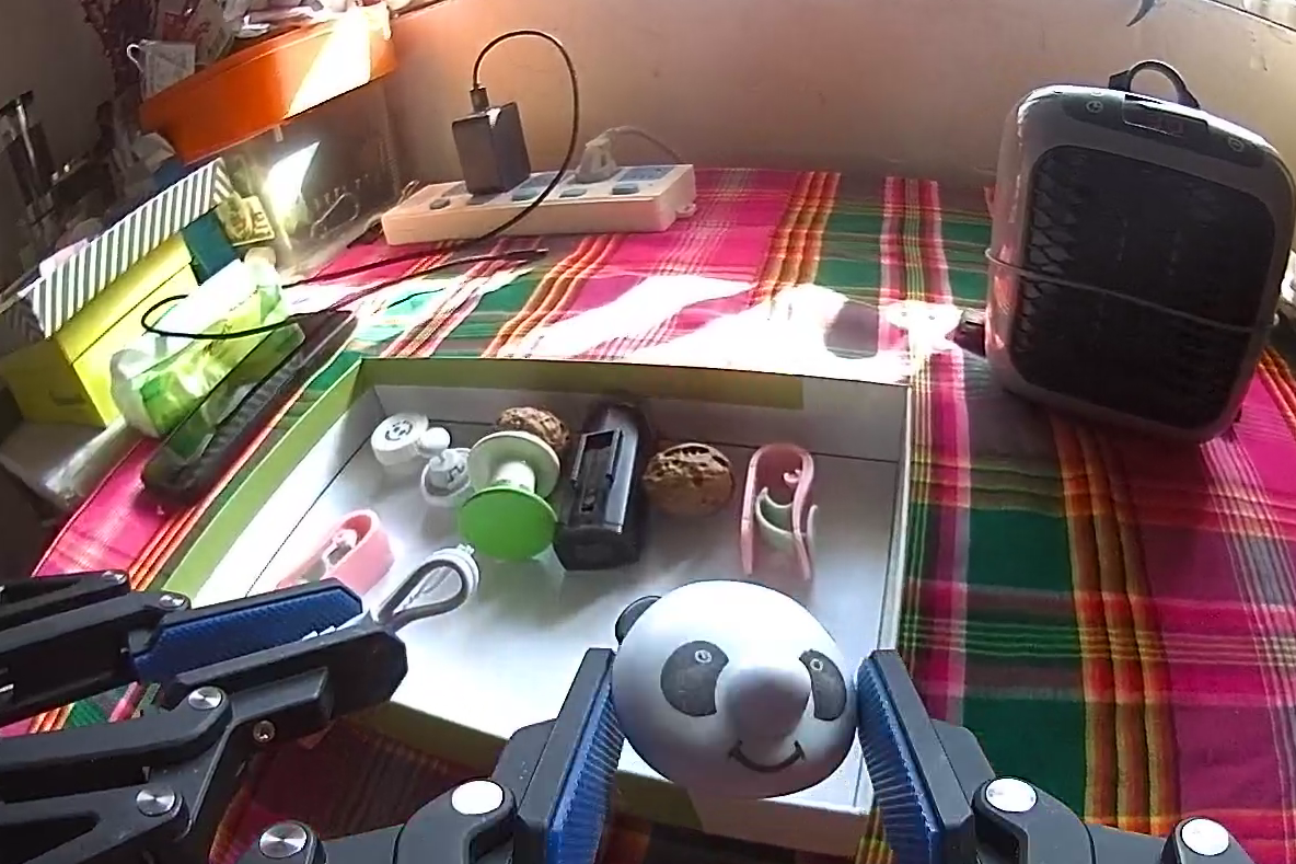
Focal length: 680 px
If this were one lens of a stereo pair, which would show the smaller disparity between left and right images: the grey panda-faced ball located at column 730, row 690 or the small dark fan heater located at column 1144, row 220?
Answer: The small dark fan heater
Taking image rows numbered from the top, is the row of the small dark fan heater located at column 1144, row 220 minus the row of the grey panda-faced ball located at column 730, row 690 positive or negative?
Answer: Negative
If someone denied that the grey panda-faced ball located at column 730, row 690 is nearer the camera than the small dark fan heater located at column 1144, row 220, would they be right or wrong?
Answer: Wrong
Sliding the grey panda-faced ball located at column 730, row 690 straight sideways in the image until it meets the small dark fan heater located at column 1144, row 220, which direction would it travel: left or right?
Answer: Right
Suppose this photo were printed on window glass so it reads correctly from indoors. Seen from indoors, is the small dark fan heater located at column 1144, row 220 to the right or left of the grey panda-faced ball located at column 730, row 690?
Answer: Right
